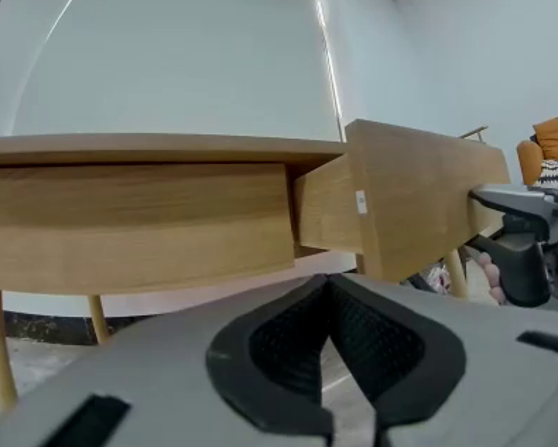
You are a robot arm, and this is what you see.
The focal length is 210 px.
Estimate the distance that separates the white sticker at (x=363, y=204) and point (x=295, y=94).
approximately 47.9 inches
How much distance separates the camera from point (x=215, y=188)?
approximately 8.1 inches
Need depth of point (x=235, y=16) from the camera.
approximately 37.5 inches
The white sticker at (x=363, y=204) — depth?
approximately 5.1 inches
